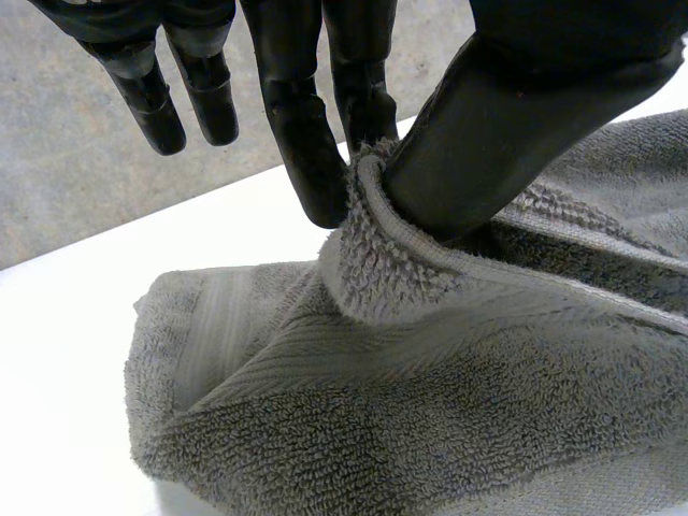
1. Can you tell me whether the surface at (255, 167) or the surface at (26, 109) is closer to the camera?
The surface at (26, 109)
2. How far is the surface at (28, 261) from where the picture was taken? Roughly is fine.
59 centimetres
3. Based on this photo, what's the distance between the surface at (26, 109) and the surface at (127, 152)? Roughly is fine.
12 centimetres
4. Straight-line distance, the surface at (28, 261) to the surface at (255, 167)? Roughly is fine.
35 centimetres
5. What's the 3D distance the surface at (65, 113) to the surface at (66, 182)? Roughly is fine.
9 centimetres
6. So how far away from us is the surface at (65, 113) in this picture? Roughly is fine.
56 centimetres
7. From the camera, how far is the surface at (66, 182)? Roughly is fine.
59 centimetres
